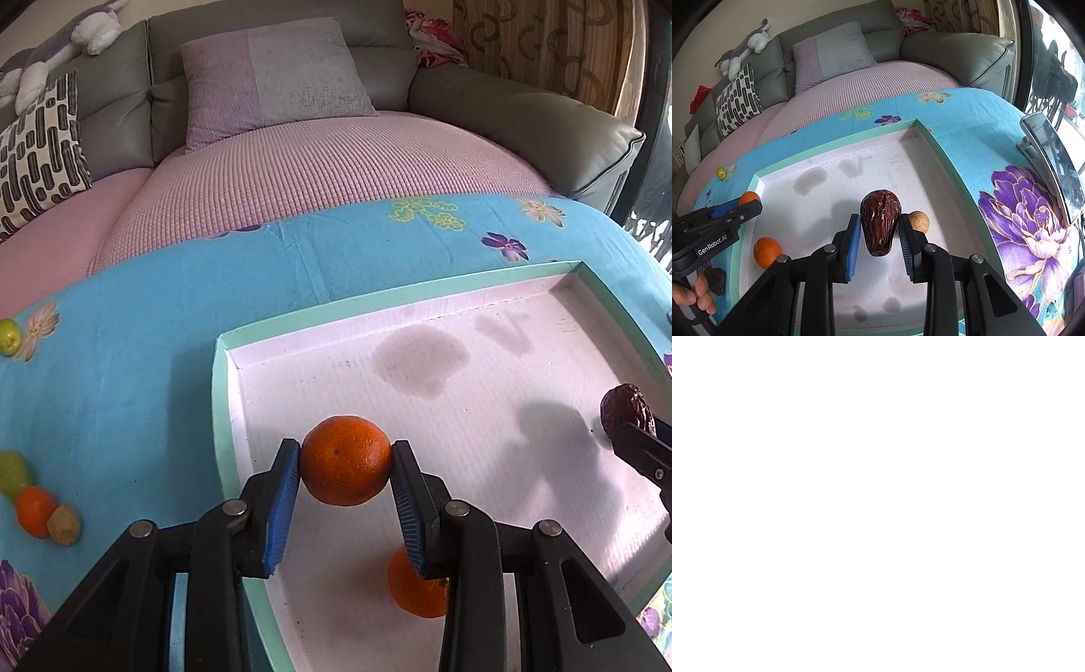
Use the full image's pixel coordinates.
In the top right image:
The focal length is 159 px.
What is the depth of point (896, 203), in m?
0.120
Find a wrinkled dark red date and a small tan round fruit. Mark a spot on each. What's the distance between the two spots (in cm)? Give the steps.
Wrinkled dark red date: pixel (880, 222), depth ≈ 11.0 cm
Small tan round fruit: pixel (920, 221), depth ≈ 12.4 cm
Difference across the image ≈ 3.3 cm
Depth difference = 12.4 - 11.0 = 1.4 cm
Distance = sqrt(difference across the image^2 + depth difference^2) = sqrt(3.3^2 + 1.4^2) = 3.6 cm
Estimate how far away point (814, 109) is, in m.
0.408
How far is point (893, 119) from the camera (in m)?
0.274
